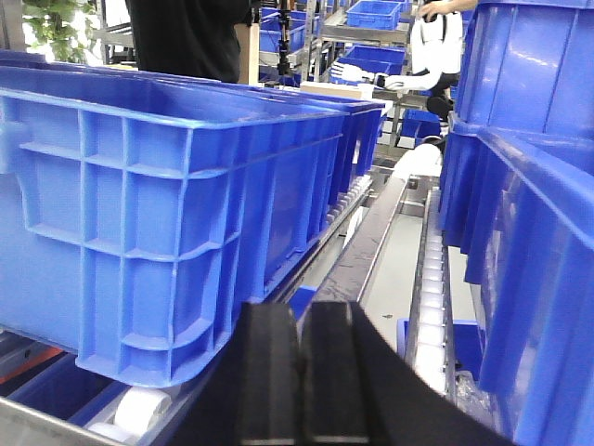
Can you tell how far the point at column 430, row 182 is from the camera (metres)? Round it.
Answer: I'd estimate 1.07 metres.
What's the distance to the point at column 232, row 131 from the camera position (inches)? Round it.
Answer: Roughly 11 inches.
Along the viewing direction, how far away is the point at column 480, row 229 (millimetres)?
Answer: 479 millimetres from the camera.
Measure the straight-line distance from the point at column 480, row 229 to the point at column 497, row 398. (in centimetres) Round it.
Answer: I'd say 22 centimetres.
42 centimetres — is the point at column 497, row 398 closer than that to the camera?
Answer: Yes.
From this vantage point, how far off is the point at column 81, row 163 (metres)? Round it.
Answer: 0.25 metres or so.
